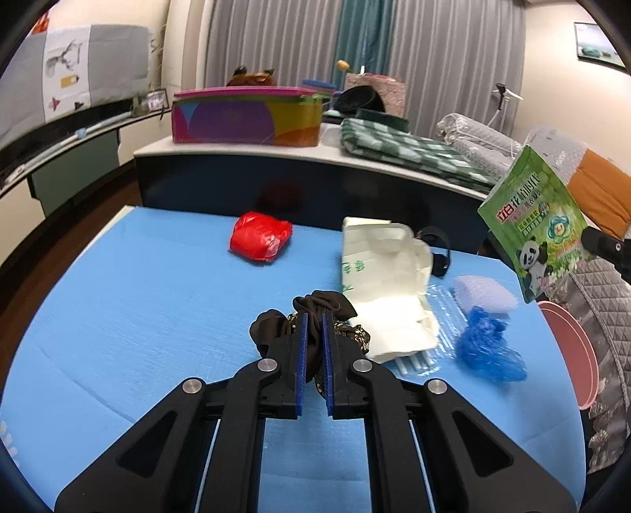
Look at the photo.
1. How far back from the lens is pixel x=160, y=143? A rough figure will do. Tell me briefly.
Approximately 32 cm.
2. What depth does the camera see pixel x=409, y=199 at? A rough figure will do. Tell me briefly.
The camera is 30 cm from pixel x=409, y=199.
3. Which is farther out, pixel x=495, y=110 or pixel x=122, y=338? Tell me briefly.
Pixel x=495, y=110, by depth.
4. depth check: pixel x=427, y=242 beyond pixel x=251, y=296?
Yes.
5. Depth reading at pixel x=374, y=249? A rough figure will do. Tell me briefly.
Estimated at 23 cm.
